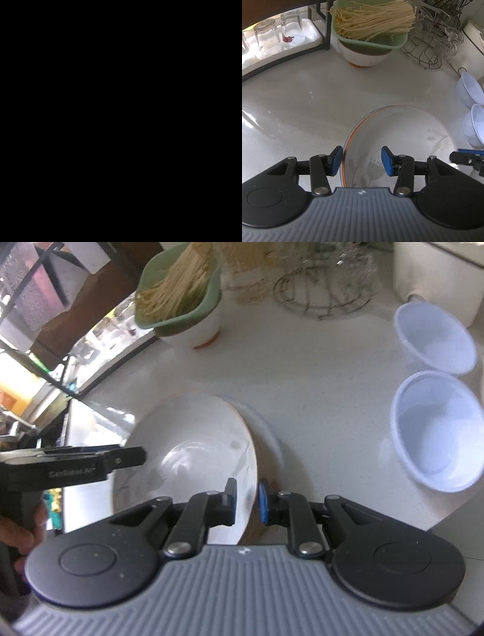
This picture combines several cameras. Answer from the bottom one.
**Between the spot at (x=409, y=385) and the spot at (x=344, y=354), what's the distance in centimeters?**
10.3 cm

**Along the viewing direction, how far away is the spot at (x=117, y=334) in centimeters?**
39.9 cm

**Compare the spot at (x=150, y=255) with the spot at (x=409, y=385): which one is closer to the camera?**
The spot at (x=409, y=385)

